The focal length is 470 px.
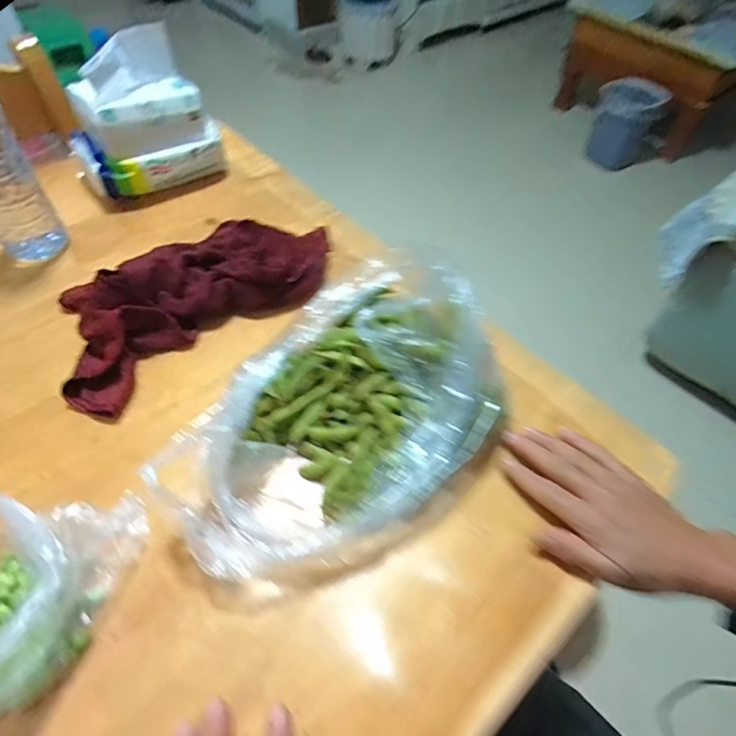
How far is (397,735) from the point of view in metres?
0.27

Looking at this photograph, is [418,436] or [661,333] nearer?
[418,436]

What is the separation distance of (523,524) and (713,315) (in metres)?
1.18

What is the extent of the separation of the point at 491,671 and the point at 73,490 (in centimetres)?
34.1

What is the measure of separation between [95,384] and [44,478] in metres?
0.09

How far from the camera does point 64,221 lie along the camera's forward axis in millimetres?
590

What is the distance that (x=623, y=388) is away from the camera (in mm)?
1831

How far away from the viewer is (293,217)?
613mm

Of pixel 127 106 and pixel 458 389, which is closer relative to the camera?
pixel 458 389

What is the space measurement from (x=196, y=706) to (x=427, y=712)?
0.14m

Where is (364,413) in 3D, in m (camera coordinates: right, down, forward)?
(-0.002, 0.040, 0.389)

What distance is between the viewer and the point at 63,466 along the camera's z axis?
39.3 cm

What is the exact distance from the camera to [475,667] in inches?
11.64

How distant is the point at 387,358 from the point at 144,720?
0.968ft

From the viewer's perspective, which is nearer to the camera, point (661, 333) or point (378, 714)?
point (378, 714)

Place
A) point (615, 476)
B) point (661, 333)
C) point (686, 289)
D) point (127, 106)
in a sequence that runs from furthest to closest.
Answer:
point (661, 333) > point (686, 289) > point (127, 106) > point (615, 476)

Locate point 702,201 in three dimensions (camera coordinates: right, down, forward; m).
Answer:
(0.872, -0.426, 1.207)

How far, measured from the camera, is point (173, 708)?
28.1 cm

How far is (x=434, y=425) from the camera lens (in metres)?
0.37

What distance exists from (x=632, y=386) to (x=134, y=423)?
1.88 m

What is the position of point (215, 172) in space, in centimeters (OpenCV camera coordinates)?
(-19.6, -24.9, 65.0)

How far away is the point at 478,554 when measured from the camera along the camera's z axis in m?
0.34

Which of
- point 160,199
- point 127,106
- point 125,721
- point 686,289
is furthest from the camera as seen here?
point 686,289
